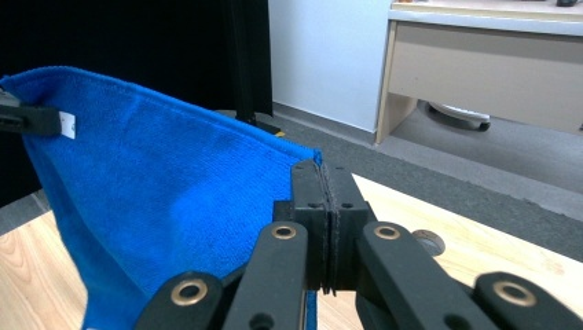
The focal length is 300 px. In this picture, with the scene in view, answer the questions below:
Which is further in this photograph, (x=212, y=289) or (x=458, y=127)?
(x=458, y=127)

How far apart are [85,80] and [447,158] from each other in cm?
166.8

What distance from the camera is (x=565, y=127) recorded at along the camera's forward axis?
3.852 ft

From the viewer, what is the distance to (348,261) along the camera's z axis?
0.253 feet

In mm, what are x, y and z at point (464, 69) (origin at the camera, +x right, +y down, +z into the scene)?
(754, -415, 1293)

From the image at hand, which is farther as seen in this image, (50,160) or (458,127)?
(458,127)

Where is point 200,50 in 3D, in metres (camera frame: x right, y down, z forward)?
(-0.481, -0.606, 1.578)

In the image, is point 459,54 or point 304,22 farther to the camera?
point 304,22

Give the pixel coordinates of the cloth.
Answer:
(158, 200)

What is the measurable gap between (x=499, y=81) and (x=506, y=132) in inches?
26.12

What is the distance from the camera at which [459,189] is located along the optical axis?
137.5 cm

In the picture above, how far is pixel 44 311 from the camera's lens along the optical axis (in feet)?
1.24

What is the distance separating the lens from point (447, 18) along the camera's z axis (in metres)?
1.22

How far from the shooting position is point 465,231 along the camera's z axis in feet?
1.48

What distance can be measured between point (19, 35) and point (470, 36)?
5.610ft

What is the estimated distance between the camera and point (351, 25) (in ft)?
4.88

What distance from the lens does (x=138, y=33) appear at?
133.6 cm

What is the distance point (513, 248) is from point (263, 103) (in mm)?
1658
